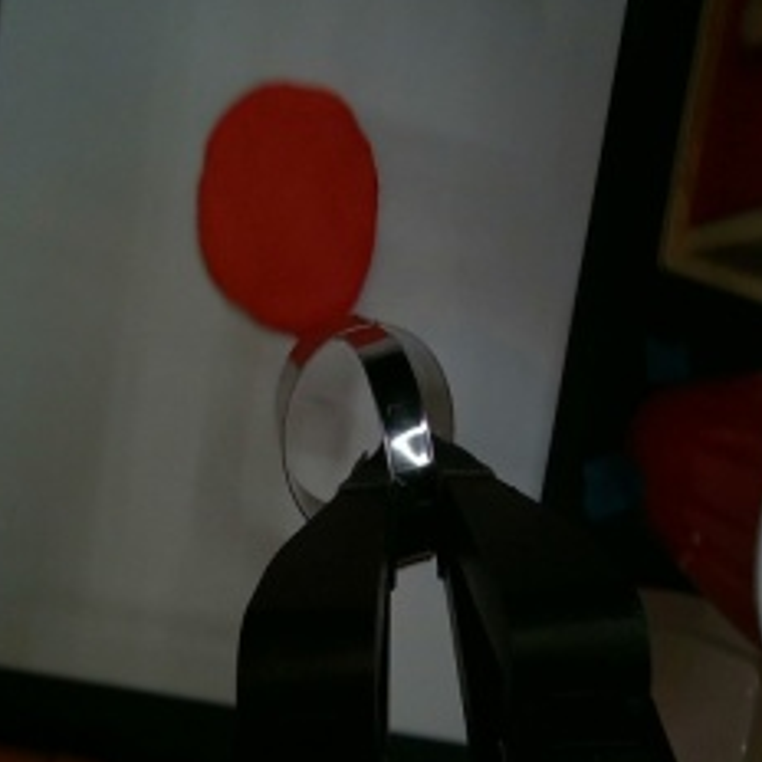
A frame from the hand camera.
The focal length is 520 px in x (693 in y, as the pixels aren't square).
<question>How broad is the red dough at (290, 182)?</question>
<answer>roughly 8.0 centimetres</answer>
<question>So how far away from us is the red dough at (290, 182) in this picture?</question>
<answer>Approximately 22.8 centimetres.</answer>
